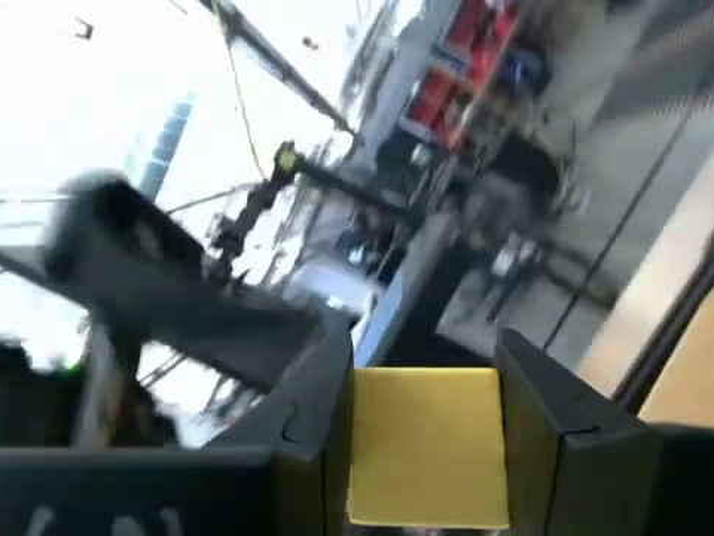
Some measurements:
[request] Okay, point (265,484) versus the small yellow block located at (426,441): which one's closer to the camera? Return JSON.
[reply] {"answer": "point (265,484)"}
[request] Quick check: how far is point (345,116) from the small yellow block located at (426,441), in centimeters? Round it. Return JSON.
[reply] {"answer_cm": 511}
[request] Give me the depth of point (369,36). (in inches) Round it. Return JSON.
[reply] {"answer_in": 195}
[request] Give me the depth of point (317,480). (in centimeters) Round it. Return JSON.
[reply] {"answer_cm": 6}
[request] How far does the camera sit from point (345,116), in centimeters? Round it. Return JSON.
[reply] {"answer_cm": 495}
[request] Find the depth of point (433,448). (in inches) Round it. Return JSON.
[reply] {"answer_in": 3}
